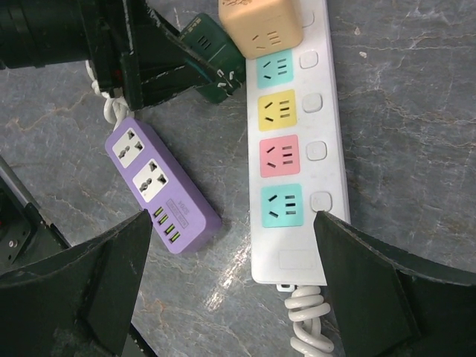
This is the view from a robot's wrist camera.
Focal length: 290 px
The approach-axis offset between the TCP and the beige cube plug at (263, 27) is 16.1cm.
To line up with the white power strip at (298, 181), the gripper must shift right.
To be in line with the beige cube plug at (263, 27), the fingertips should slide 2.5cm to the right.
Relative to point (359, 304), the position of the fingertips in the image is higher.
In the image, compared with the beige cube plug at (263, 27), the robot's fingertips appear lower.
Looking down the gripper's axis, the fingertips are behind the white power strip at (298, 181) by 6.9cm.
